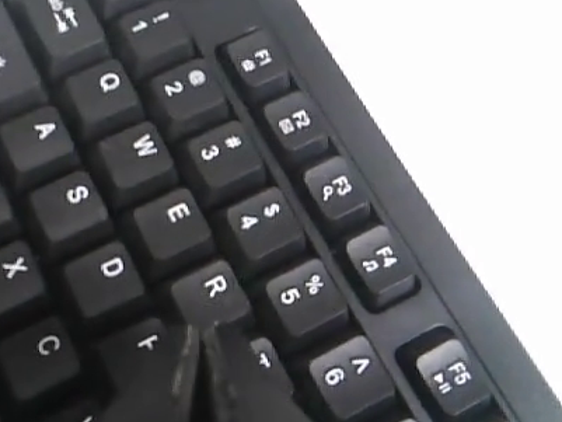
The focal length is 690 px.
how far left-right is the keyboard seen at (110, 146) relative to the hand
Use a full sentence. The left/right gap between the gripper fingers and the keyboard seen at (110, 146) measures 20 mm left.
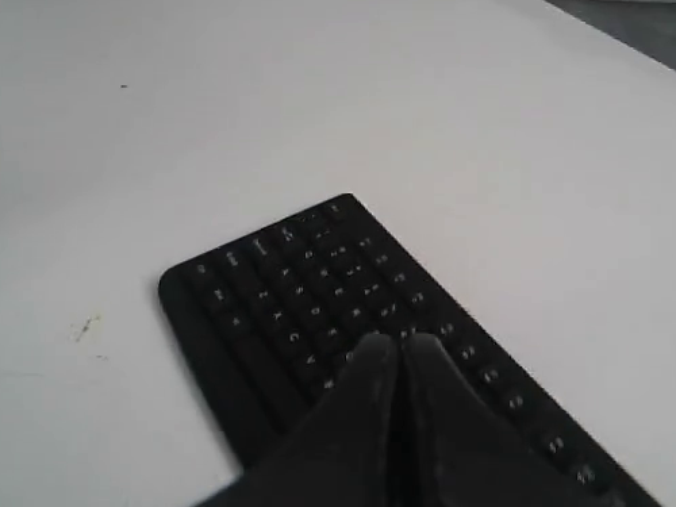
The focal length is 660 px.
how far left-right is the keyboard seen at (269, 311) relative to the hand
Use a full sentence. The left/right gap between the gripper fingers and the keyboard seen at (269, 311) measures 68 mm left.
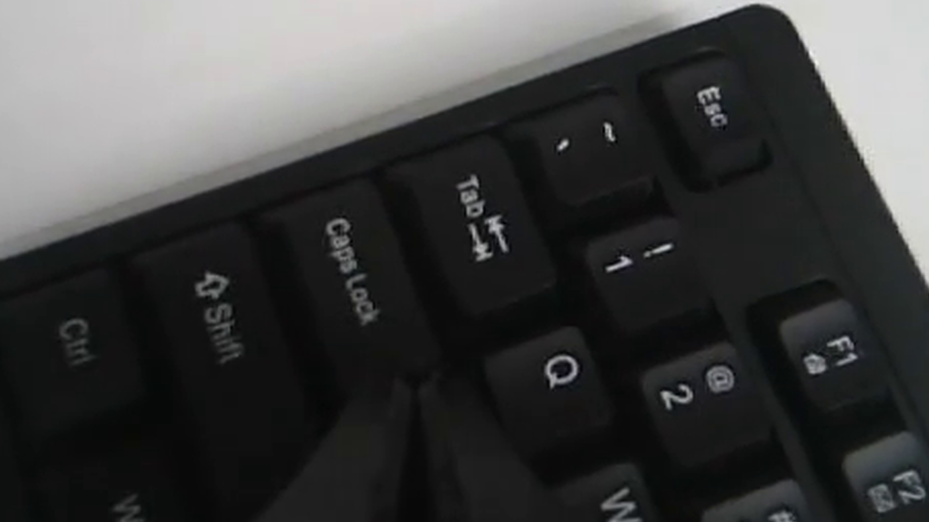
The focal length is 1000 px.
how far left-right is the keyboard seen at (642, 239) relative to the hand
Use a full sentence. The left/right gap between the gripper fingers and the keyboard seen at (642, 239) measures 32 mm right.
